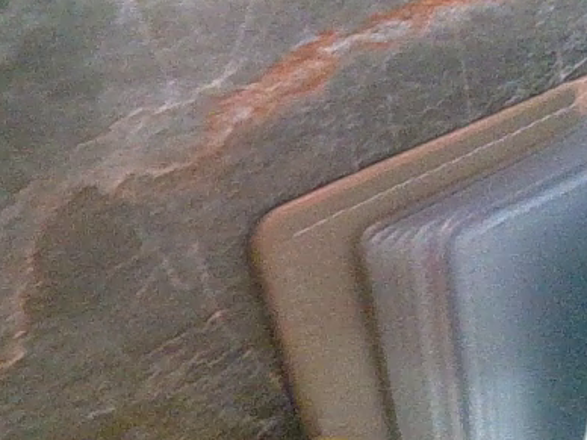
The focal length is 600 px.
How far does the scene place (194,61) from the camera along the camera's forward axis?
71 mm

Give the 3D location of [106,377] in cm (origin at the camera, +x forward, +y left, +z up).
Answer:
(7.6, 2.4, -2.1)

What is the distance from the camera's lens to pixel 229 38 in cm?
7.3

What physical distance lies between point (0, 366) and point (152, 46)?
1.66 inches

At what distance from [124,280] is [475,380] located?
0.050 meters

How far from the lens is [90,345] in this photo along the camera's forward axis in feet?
0.242

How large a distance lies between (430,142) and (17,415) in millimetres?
68

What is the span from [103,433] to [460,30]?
0.075 m

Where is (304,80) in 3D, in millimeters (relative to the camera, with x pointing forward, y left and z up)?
(78, -1, 18)

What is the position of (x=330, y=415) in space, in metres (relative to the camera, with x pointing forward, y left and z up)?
(0.088, -0.006, -0.029)

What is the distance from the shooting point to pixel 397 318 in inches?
3.17

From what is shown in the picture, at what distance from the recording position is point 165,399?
0.265ft

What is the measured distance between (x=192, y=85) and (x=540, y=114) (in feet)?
0.182

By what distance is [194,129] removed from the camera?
0.073 m

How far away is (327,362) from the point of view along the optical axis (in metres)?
0.084

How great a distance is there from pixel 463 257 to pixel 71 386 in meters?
0.053

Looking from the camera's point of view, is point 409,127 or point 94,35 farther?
point 409,127

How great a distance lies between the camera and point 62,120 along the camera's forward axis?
66 mm

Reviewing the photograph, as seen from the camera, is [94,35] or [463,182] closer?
[94,35]

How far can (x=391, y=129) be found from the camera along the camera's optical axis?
8.7 centimetres
